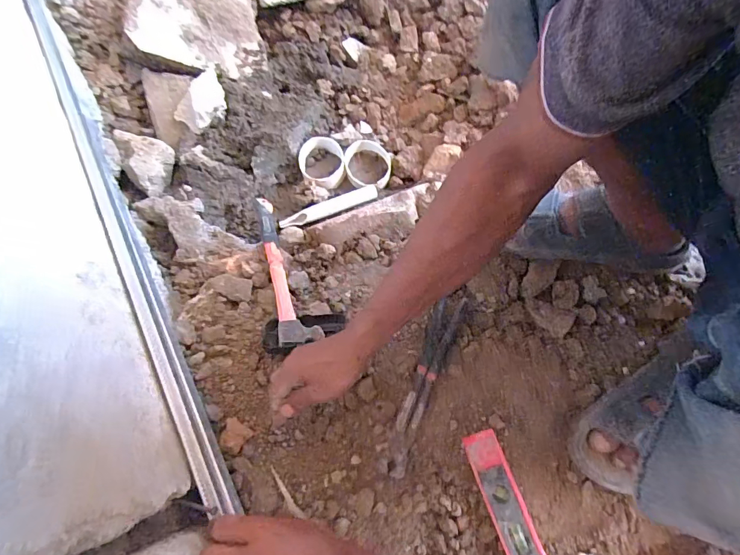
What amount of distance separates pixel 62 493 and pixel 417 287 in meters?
0.306

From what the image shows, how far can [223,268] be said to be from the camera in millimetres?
602

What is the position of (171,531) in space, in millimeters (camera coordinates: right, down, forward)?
(-189, 242, 400)

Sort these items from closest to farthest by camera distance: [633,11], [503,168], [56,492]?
1. [633,11]
2. [56,492]
3. [503,168]

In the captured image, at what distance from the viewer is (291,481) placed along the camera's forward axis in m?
0.505

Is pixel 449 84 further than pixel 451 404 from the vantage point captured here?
Yes

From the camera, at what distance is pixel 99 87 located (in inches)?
32.28

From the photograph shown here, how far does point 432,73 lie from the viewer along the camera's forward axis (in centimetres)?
81.5

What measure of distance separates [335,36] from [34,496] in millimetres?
884

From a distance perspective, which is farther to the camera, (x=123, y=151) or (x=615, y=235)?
(x=123, y=151)

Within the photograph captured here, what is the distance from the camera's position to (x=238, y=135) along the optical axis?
792mm

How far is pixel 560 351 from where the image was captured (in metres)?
0.552

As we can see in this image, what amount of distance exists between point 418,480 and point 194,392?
0.278 meters

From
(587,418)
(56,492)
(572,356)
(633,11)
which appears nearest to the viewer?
(633,11)

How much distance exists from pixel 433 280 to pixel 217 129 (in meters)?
0.595

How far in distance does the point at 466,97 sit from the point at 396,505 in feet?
2.270

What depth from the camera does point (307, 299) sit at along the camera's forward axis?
62.0cm

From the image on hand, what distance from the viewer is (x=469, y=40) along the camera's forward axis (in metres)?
0.806

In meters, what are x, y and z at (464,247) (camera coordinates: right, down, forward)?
(0.089, -0.029, 0.396)

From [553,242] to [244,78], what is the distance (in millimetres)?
647

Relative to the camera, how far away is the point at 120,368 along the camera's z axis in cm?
40.1

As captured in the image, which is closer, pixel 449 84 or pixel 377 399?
pixel 377 399

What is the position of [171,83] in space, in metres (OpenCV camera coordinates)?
(-0.383, -0.373, 0.809)
